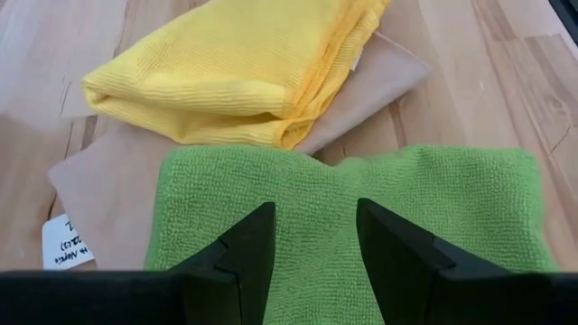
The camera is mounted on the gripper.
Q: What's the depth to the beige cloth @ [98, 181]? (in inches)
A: 8.2 inches
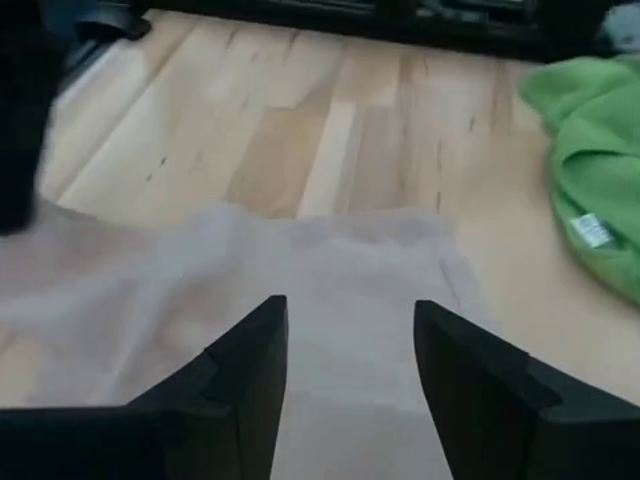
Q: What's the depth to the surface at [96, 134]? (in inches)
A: 10.4 inches
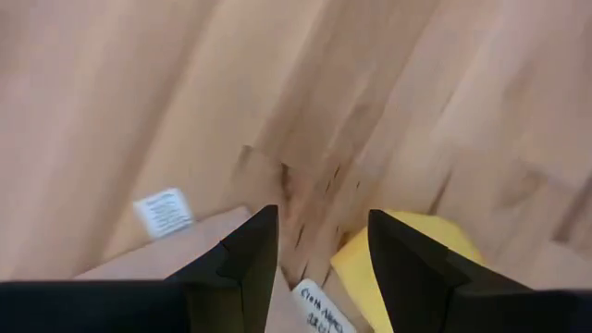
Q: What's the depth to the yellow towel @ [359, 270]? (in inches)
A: 6.4 inches
